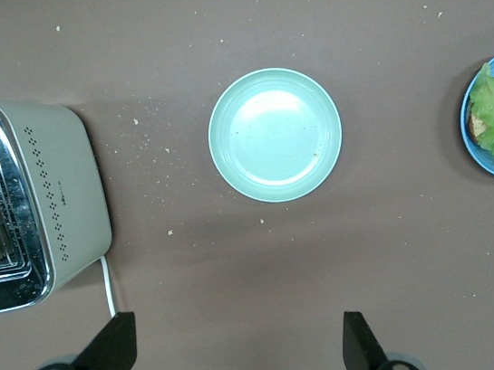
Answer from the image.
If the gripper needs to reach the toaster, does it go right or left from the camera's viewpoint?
left
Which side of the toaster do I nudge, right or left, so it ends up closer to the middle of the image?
left
